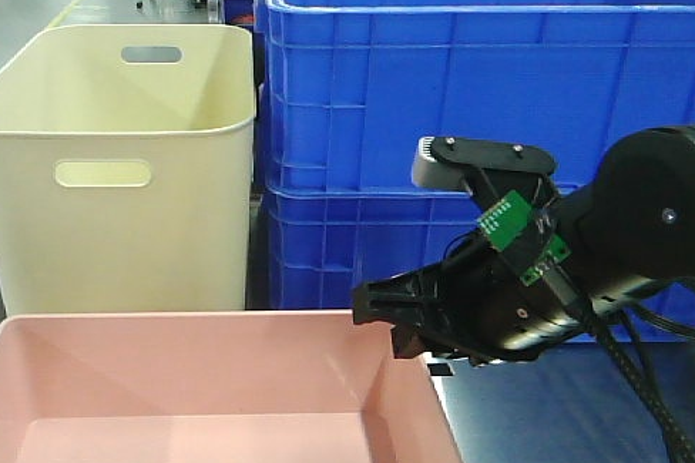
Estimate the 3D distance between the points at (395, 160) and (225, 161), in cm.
14.5
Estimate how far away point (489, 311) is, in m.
0.369
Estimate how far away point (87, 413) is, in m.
0.592
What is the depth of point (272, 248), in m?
0.668
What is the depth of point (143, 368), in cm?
57.4
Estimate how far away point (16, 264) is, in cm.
61.8
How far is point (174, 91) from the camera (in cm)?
90.6
